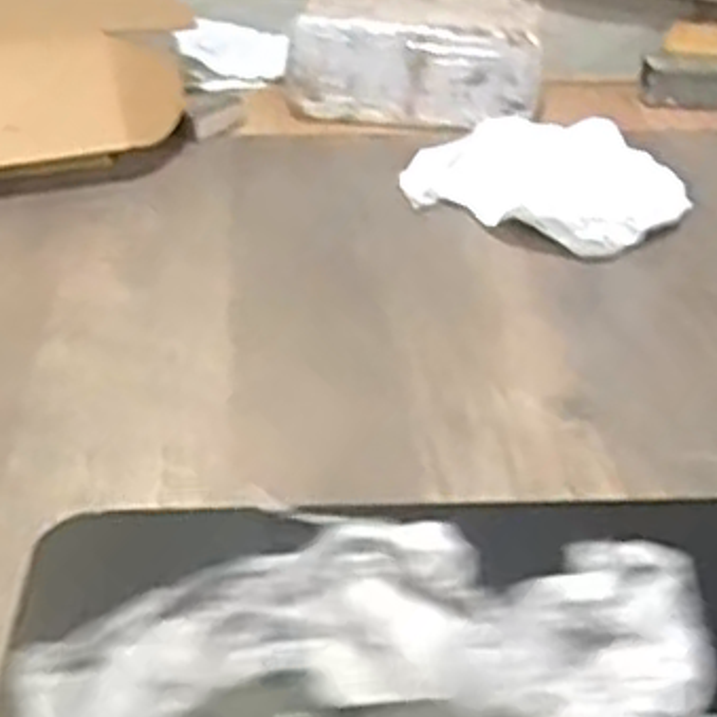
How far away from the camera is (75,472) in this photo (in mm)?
676

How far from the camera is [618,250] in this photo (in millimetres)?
882

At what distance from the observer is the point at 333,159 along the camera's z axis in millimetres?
1040

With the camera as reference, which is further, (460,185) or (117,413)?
(460,185)

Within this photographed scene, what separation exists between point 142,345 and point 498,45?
46.9 cm

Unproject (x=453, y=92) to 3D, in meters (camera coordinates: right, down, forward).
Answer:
(0.088, -0.247, 1.088)

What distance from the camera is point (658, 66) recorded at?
1.189 meters

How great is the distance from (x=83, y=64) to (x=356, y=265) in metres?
0.294

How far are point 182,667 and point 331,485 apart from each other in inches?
10.79

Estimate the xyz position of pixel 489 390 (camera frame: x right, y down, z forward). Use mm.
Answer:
(83, 20, 745)

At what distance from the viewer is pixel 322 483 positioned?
67.5 cm

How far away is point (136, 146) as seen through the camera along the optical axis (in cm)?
96.8

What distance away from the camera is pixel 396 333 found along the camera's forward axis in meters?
0.800

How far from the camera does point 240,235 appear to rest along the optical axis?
918 millimetres

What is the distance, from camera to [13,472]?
26.58 inches

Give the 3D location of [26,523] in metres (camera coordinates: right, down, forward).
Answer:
(-0.177, 0.088, 0.638)

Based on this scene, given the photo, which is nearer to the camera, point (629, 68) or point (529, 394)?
point (529, 394)

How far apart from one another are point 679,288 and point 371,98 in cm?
38.5

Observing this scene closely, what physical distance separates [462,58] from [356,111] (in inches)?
4.46

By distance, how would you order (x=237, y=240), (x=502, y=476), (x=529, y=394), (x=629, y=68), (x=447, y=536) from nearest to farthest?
(x=447, y=536) < (x=502, y=476) < (x=529, y=394) < (x=237, y=240) < (x=629, y=68)

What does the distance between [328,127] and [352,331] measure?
0.370 metres

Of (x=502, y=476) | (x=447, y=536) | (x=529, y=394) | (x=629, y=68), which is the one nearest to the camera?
(x=447, y=536)

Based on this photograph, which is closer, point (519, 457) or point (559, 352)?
point (519, 457)
